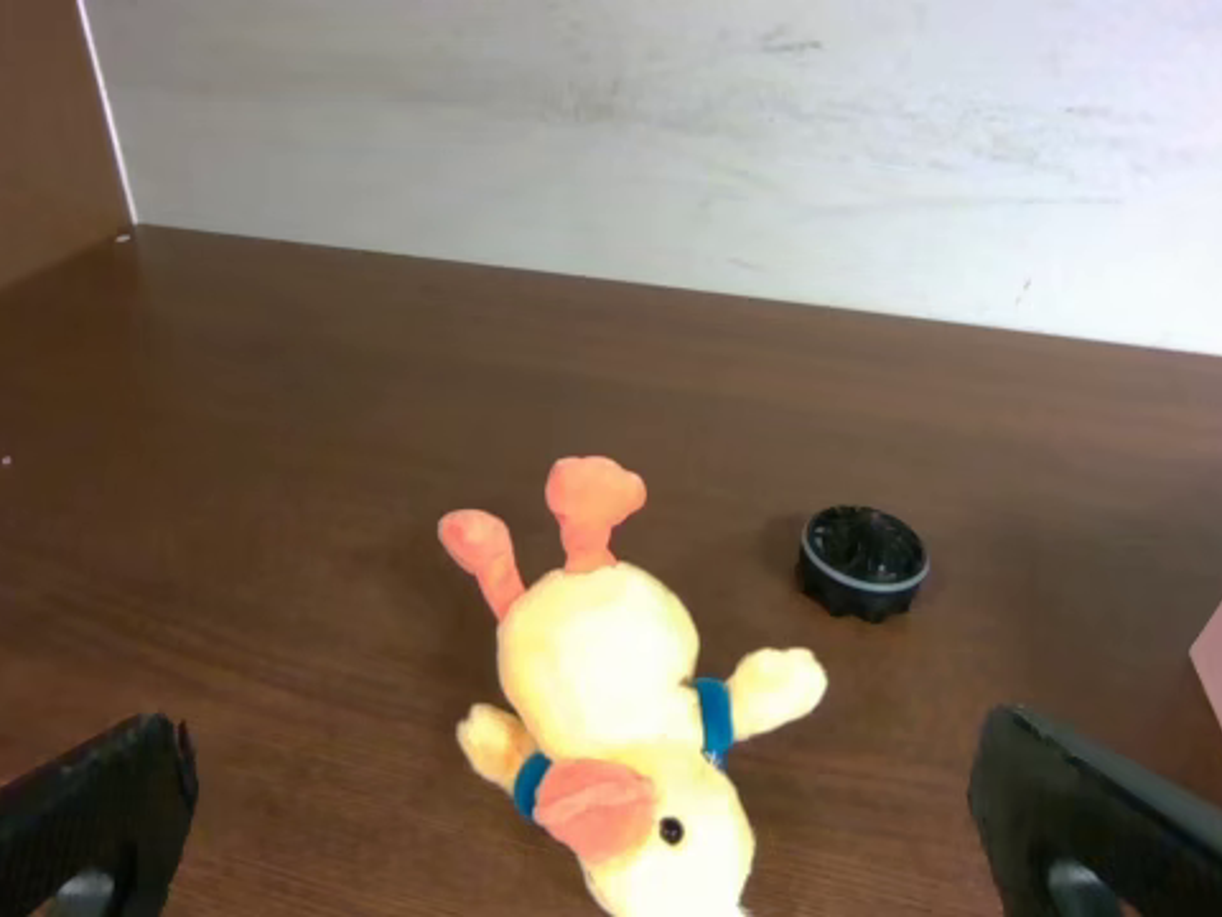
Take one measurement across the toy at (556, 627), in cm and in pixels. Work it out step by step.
Actual size ≈ 13.5 cm
Endpoints: (446, 515), (746, 820)
Size in the image = √((746 - 446)² + (820 - 515)²) = 428 px
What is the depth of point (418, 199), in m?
0.63
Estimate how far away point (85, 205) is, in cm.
65.0
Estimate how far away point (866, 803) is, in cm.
27.2
